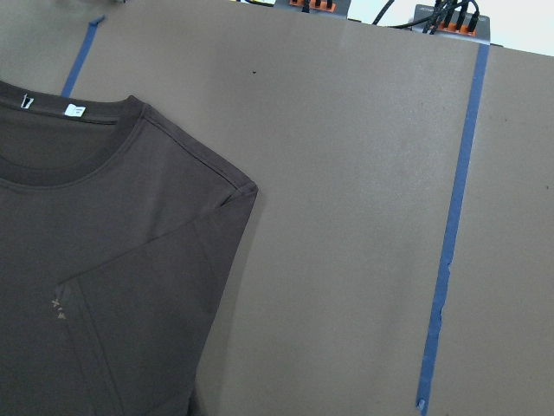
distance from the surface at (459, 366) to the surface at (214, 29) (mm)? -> 396 millimetres.
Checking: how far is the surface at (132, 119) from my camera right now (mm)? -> 400 millimetres.
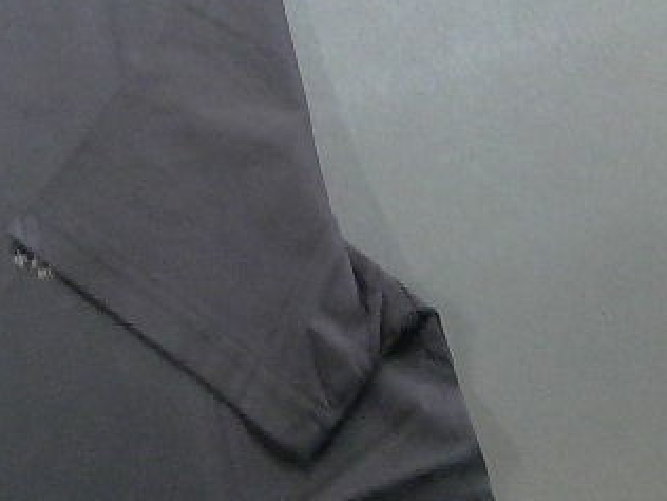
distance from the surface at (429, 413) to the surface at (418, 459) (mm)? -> 19 millimetres.
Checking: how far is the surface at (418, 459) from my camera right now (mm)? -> 401 millimetres.
